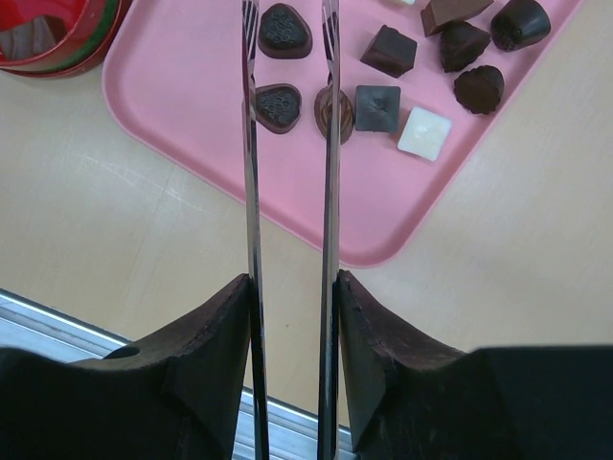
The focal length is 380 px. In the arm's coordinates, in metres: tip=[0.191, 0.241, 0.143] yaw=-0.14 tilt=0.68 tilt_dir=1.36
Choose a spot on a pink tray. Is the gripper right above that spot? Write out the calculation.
Pink tray: pixel (173, 90)
Where the gripper would land: (292, 230)
Gap right in the image ≈ -0.072 m
Gap up in the image ≈ 0.090 m
Image right, in the arm's axes = (cos(yaw), sin(yaw)) = (cos(-0.14), sin(-0.14)) = (0.990, -0.140)
Image up, in the arm's axes = (-sin(yaw), cos(yaw)) = (0.140, 0.990)
Move = gap right × image right + gap up × image up = -0.072 × (0.990, -0.140) + 0.090 × (0.140, 0.990) = (-0.059, 0.099) m
Target = tip + move = (0.191, 0.241) + (-0.059, 0.099) = (0.132, 0.340) m
Distance to move = √((-0.059)² + 0.099²) = 0.115 m
Lined up (within 0.02 m)? 0.115 ≥ 0.02, so no
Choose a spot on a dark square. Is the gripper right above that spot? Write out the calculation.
Dark square: pixel (377, 103)
Where the gripper would land: (292, 230)
Gap right in the image ≈ 0.052 m
Gap up in the image ≈ 0.079 m
Image right, in the arm's axes = (cos(yaw), sin(yaw)) = (cos(-0.14), sin(-0.14)) = (0.990, -0.140)
Image up, in the arm's axes = (-sin(yaw), cos(yaw)) = (0.140, 0.990)
Move = gap right × image right + gap up × image up = 0.052 × (0.990, -0.140) + 0.079 × (0.140, 0.990) = (0.063, 0.071) m
Target = tip + move = (0.191, 0.241) + (0.063, 0.071) = (0.254, 0.312) m
Distance to move = √(0.063² + 0.071²) = 0.095 m
Lined up (within 0.02 m)? 0.095 ≥ 0.02, so no
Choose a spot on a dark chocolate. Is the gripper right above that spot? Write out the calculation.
Dark chocolate: pixel (283, 38)
Where the gripper would land: (292, 230)
Gap right in the image ≈ -0.003 m
Gap up in the image ≈ 0.115 m
Image right, in the arm's axes = (cos(yaw), sin(yaw)) = (cos(-0.14), sin(-0.14)) = (0.990, -0.140)
Image up, in the arm's axes = (-sin(yaw), cos(yaw)) = (0.140, 0.990)
Move = gap right × image right + gap up × image up = -0.003 × (0.990, -0.140) + 0.115 × (0.140, 0.990) = (0.013, 0.114) m
Target = tip + move = (0.191, 0.241) + (0.013, 0.114) = (0.204, 0.355) m
Distance to move = √(0.013² + 0.114²) = 0.115 m
Lined up (within 0.02 m)? 0.115 ≥ 0.02, so no
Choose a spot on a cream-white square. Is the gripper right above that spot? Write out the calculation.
Cream-white square: pixel (426, 129)
Where the gripper would land: (292, 230)
Gap right in the image ≈ 0.083 m
Gap up in the image ≈ 0.063 m
Image right, in the arm's axes = (cos(yaw), sin(yaw)) = (cos(-0.14), sin(-0.14)) = (0.990, -0.140)
Image up, in the arm's axes = (-sin(yaw), cos(yaw)) = (0.140, 0.990)
Move = gap right × image right + gap up × image up = 0.083 × (0.990, -0.140) + 0.063 × (0.140, 0.990) = (0.091, 0.051) m
Target = tip + move = (0.191, 0.241) + (0.091, 0.051) = (0.282, 0.292) m
Distance to move = √(0.091² + 0.051²) = 0.104 m
Lined up (within 0.02 m)? 0.104 ≥ 0.02, so no
